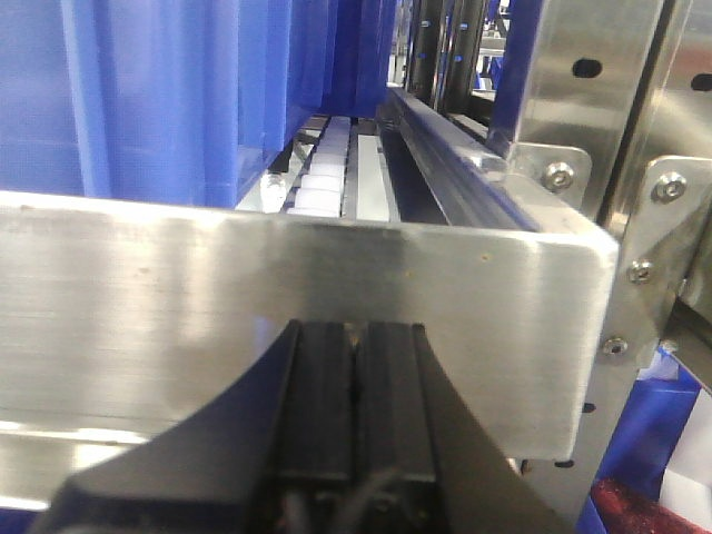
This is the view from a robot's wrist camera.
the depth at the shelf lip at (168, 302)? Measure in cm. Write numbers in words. twelve centimetres
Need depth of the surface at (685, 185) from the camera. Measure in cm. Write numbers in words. twenty-six centimetres
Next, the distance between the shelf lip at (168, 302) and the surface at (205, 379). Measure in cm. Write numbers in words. two centimetres
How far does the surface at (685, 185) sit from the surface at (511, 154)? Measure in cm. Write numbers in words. nine centimetres
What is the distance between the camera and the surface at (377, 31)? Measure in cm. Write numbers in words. fifty-four centimetres
